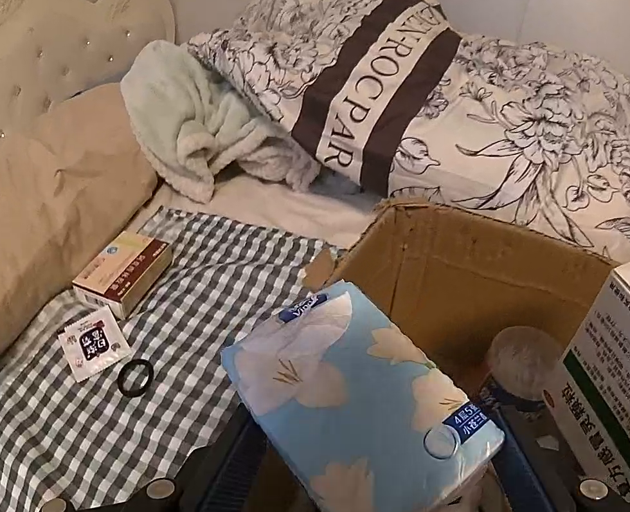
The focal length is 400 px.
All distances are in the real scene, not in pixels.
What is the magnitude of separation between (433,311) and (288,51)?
41.3 centimetres

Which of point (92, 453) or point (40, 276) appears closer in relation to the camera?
point (92, 453)

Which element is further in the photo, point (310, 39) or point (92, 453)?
point (310, 39)

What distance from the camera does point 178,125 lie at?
1.776ft

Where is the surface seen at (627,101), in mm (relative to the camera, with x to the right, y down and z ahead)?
(540, -308, 513)

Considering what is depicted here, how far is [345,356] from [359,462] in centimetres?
3.1

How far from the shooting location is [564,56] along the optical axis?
0.56 m

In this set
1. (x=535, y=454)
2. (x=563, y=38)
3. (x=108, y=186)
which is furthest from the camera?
(x=563, y=38)

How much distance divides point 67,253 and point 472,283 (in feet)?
1.39

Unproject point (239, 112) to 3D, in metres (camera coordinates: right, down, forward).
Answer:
(-0.117, -0.215, 0.561)

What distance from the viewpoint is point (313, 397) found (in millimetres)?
100

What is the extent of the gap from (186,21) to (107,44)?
1.250 feet

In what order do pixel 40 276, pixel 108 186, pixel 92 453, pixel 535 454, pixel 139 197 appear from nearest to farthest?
1. pixel 535 454
2. pixel 92 453
3. pixel 40 276
4. pixel 108 186
5. pixel 139 197

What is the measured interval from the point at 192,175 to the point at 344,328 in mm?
512

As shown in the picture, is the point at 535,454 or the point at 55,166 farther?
the point at 55,166

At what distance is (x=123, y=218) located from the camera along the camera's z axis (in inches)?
19.53

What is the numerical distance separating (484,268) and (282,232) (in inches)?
10.86

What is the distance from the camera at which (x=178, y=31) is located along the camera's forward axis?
4.527 ft

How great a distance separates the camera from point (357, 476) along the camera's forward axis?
84 mm

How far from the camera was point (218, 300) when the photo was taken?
0.40 metres

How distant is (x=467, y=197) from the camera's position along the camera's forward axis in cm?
43.4

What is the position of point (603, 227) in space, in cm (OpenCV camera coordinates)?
(35.0, -4.8, 39.4)

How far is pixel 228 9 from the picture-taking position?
1252mm
